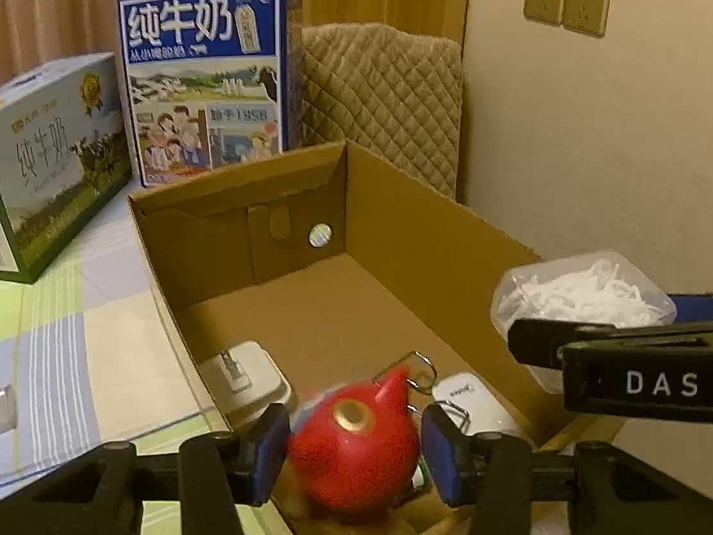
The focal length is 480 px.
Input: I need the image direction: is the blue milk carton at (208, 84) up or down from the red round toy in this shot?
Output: Up
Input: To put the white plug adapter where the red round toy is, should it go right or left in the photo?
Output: Right
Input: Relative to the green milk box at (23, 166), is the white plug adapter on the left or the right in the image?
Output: Right
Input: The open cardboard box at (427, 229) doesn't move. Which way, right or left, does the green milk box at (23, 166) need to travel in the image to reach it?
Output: Right
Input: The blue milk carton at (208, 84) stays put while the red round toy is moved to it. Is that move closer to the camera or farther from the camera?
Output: Farther
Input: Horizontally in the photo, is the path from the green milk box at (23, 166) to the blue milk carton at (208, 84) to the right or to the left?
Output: Right
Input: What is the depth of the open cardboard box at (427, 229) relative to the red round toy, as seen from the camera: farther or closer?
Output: Farther
